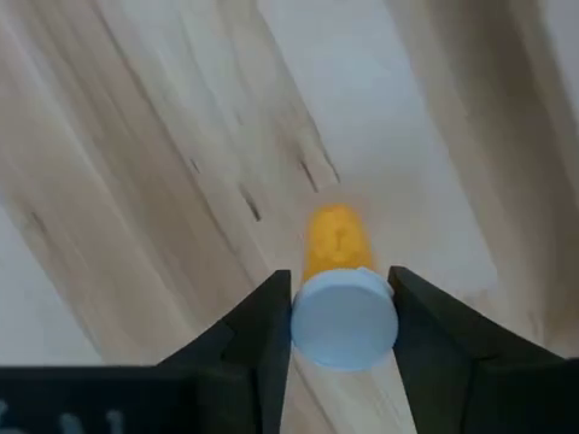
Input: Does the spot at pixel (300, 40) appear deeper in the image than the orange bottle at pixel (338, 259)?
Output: yep
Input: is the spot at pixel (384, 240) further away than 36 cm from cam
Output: nope
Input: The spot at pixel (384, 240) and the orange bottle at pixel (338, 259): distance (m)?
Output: Somewhere around 0.062 m.
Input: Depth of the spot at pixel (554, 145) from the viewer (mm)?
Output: It's roughly 160 mm from the lens.
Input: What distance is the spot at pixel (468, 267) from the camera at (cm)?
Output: Estimated at 17.1 cm.
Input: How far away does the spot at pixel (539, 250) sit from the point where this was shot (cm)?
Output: It's about 16.9 cm away.
